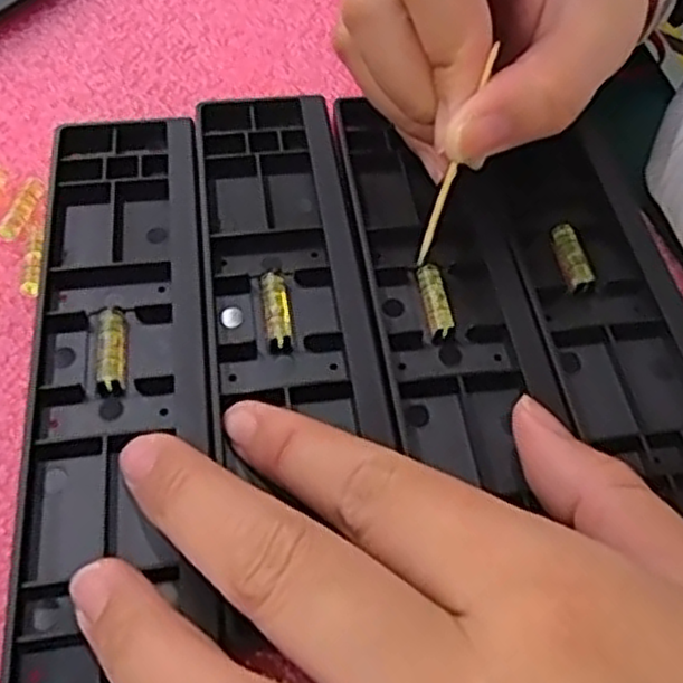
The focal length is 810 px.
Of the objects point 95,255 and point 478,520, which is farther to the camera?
point 95,255

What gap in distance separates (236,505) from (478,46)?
12.1 cm

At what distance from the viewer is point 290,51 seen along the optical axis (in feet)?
0.925

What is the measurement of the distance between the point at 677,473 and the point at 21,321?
0.168 metres

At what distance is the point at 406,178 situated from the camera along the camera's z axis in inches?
9.89

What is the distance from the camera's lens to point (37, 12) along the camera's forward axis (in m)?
0.283

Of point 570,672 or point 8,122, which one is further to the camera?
point 8,122

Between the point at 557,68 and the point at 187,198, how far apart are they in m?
0.109

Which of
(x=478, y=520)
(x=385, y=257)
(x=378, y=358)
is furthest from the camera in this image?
(x=385, y=257)

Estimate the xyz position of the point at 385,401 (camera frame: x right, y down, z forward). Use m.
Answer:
(0.011, 0.014, 0.205)

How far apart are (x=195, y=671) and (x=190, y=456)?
0.047 m

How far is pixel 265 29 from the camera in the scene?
0.949 feet

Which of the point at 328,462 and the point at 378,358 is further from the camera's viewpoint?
the point at 378,358

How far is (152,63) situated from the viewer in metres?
0.274

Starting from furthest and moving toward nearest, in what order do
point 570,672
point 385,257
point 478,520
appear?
point 385,257
point 478,520
point 570,672

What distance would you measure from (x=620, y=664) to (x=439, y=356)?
0.102 metres

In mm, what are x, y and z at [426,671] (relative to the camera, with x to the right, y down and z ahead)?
(13, 49, 134)

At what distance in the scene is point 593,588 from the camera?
133mm

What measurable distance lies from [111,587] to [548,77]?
15.0 centimetres

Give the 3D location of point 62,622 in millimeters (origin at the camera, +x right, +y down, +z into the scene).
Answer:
(-58, 57, 182)

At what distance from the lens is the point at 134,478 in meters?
0.184

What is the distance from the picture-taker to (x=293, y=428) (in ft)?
0.601

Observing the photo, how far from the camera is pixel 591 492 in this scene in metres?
0.173
